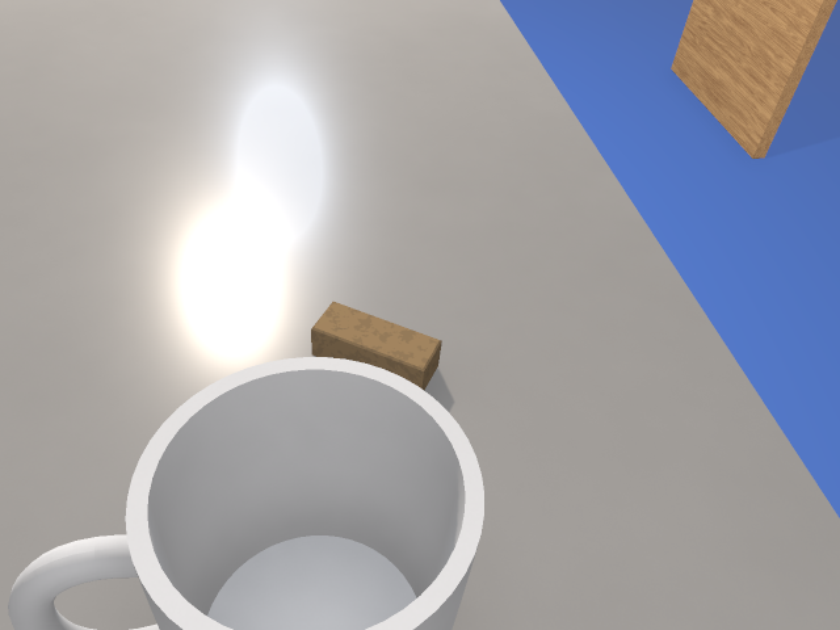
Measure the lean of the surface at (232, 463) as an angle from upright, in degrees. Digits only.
1
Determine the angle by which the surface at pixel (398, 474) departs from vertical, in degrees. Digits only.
1
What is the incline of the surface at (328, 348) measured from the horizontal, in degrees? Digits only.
90
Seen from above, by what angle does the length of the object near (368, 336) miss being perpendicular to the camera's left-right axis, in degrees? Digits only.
71
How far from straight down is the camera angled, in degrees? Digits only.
46
